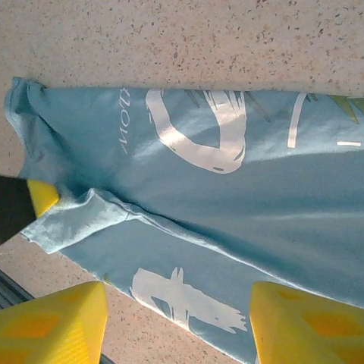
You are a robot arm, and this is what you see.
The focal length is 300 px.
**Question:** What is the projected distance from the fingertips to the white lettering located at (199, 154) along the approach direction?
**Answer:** 156 millimeters

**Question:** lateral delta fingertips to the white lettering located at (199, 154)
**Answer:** right by 18 millimeters

